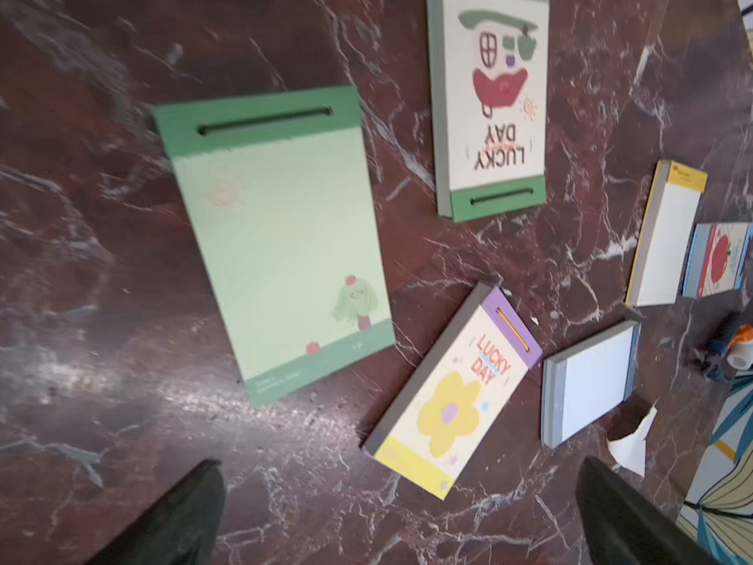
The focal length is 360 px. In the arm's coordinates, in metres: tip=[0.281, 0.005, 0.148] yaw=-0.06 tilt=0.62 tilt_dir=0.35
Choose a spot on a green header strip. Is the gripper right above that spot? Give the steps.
Green header strip: at (201, 126)
Spot straight below the gripper: (276, 327)
Gap right in the picture ≈ -0.025 m
Gap up in the picture ≈ 0.092 m
Picture right, in the arm's axes = (cos(yaw), sin(yaw)) = (cos(-0.06), sin(-0.06)) = (0.998, -0.060)
Picture up, in the arm's axes = (-sin(yaw), cos(yaw)) = (0.060, 0.998)
Move = gap right × picture right + gap up × picture up = -0.025 × (0.998, -0.060) + 0.092 × (0.060, 0.998) = (-0.019, 0.093) m
Target = tip + move = (0.281, 0.005) + (-0.019, 0.093) = (0.262, 0.098) m
Length of the move = √((-0.019)² + 0.093²) = 0.095 m
Lined up (within 0.02 m)? 0.095 ≥ 0.02, so no
